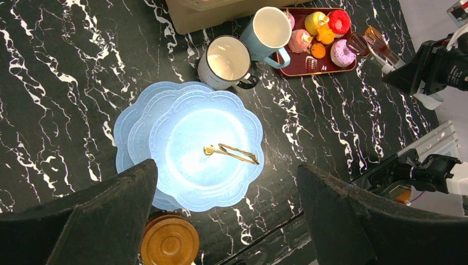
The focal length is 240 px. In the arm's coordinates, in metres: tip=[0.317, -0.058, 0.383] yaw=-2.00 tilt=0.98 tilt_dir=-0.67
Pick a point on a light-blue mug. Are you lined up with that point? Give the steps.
Light-blue mug: pixel (265, 36)
Where the gripper would land if lowered straight down: (184, 155)
Offset right in the picture ≈ 0.166 m
Offset up in the picture ≈ 0.224 m
Picture right, in the arm's axes = (cos(yaw), sin(yaw)) = (cos(-2.00), sin(-2.00)) = (-0.416, -0.909)
Picture up, in the arm's axes = (-sin(yaw), cos(yaw)) = (0.909, -0.416)
Move = offset right × picture right + offset up × picture up = 0.166 × (-0.416, -0.909) + 0.224 × (0.909, -0.416) = (0.135, -0.244) m
New position = tip + move = (0.317, -0.058) + (0.135, -0.244) = (0.452, -0.302) m
Length of the move = √(0.135² + (-0.244)²) = 0.279 m
Lined up (within 0.02 m)? 0.279 ≥ 0.02, so no
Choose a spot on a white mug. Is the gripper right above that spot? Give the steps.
White mug: pixel (224, 61)
Where the gripper would land if lowered straight down: (184, 155)
Offset right in the picture ≈ 0.088 m
Offset up in the picture ≈ 0.170 m
Picture right, in the arm's axes = (cos(yaw), sin(yaw)) = (cos(-2.00), sin(-2.00)) = (-0.416, -0.909)
Picture up, in the arm's axes = (-sin(yaw), cos(yaw)) = (0.909, -0.416)
Move = offset right × picture right + offset up × picture up = 0.088 × (-0.416, -0.909) + 0.170 × (0.909, -0.416) = (0.118, -0.151) m
New position = tip + move = (0.317, -0.058) + (0.118, -0.151) = (0.435, -0.209) m
Length of the move = √(0.118² + (-0.151)²) = 0.192 m
Lined up (within 0.02 m)? 0.192 ≥ 0.02, so no
